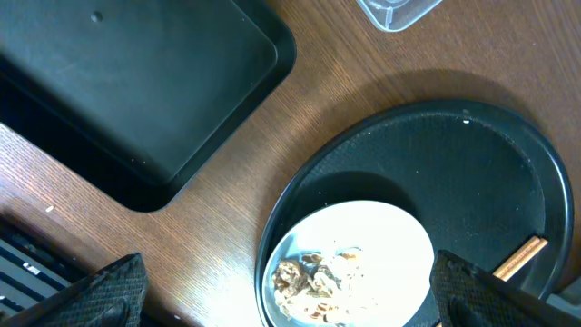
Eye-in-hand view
[INFO] left or right from the fingertips to the tray at pixel <136, 78>: Left
[INFO] the tray at pixel <136, 78> vertical alignment error from the gripper's centerline, hand camera: Up: 3 centimeters
[INFO] the tray at pixel <136, 78> along-axis offset from the fingertips: 18 centimeters
